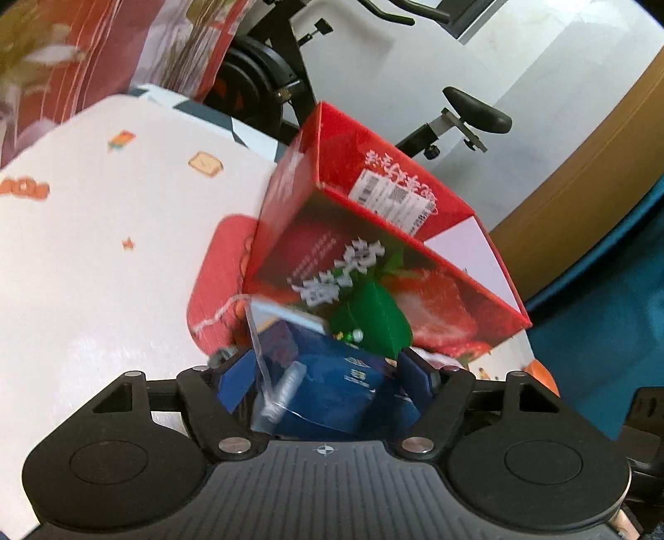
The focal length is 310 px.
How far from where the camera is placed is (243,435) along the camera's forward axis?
0.205ft

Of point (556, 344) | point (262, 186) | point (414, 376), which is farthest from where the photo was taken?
point (556, 344)

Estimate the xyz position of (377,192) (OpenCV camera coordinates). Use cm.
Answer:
(7.3, -12.6, 43.3)

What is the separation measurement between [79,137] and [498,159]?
1118mm

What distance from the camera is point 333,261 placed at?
0.237m

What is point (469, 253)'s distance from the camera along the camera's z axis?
427mm

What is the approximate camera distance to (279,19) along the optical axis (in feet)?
2.035

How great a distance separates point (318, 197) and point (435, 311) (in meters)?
0.162

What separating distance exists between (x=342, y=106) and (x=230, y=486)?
123.2cm

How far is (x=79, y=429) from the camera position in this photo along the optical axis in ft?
0.167

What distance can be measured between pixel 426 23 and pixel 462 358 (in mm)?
1141

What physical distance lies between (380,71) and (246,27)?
523 millimetres

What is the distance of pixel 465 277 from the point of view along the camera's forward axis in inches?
9.82

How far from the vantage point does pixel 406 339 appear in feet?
0.761

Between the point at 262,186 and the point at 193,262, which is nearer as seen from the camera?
the point at 193,262

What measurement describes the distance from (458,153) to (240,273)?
1152 mm

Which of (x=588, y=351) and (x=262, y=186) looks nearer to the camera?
(x=262, y=186)

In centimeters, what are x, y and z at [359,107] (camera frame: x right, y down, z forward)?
(12.8, -66.1, 105.5)

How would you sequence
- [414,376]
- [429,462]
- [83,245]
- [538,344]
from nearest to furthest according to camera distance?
[429,462] < [414,376] < [83,245] < [538,344]

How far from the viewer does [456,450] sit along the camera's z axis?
0.055 m

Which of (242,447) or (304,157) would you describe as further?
(304,157)

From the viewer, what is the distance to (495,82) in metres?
0.921

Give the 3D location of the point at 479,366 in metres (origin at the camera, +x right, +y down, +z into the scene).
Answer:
(0.239, 0.136, 0.430)
